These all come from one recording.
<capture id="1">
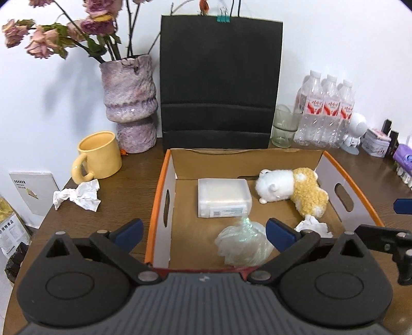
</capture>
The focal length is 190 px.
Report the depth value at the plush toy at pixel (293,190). Around 0.31 meters.
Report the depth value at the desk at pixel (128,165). Around 0.44 meters.
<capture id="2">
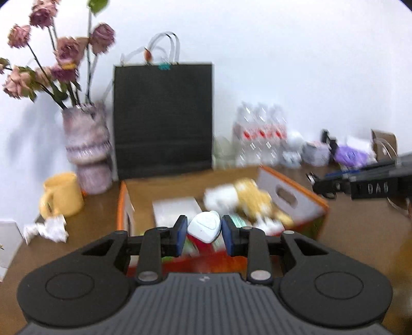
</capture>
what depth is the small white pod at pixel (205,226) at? Around 0.15 meters.
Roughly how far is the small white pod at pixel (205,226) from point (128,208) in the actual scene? Around 0.23 meters.
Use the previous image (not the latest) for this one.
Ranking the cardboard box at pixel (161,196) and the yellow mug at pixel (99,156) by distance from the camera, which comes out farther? The yellow mug.
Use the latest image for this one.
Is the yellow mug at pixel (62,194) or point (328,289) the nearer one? Point (328,289).
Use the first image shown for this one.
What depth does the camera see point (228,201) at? Around 0.29 meters.
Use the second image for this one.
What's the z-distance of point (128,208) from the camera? Around 0.33 meters.
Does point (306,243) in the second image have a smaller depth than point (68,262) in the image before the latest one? Nope.
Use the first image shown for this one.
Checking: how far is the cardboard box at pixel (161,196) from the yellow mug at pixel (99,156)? Around 0.20 meters.
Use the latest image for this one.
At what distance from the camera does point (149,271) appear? Around 0.06 meters.
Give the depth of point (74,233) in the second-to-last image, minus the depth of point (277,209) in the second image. -0.14 meters.
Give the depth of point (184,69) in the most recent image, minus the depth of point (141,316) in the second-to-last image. 0.39 meters.
